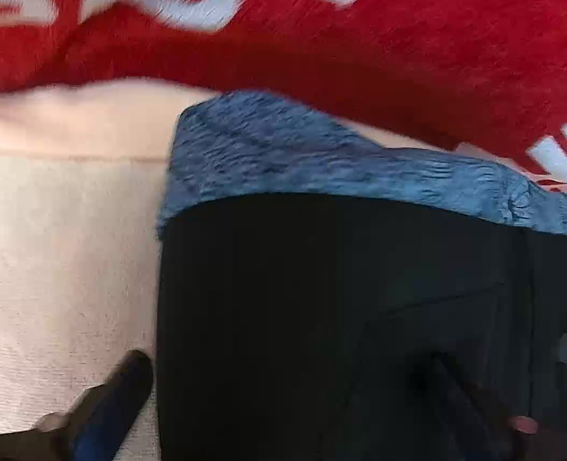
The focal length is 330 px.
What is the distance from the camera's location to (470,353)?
0.109m

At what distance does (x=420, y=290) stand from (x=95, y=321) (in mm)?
126

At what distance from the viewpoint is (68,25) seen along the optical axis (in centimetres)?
9.4

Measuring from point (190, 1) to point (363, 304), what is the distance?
0.124 m

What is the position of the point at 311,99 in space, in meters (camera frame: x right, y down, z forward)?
(0.015, -0.070, 0.167)

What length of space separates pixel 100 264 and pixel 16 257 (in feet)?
0.134

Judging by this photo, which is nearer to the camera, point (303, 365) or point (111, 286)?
point (303, 365)

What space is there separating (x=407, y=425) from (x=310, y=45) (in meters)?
0.152

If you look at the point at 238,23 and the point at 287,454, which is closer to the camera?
the point at 287,454

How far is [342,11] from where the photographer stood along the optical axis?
10.6cm

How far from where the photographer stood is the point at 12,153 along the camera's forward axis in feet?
0.375

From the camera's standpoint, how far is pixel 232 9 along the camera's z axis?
0.105m

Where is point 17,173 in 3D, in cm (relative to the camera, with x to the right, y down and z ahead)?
(-12.2, -2.9, 11.4)

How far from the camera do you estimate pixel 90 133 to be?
129mm

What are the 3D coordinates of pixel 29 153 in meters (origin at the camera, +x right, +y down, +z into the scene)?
(-0.118, -0.038, 0.118)

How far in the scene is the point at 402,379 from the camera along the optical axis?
9.6 cm

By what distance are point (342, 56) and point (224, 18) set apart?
0.055 meters

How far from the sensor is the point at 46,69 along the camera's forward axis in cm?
11.4

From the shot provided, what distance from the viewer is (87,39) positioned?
10.5cm

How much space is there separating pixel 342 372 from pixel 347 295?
23 millimetres

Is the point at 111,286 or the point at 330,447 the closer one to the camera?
the point at 330,447
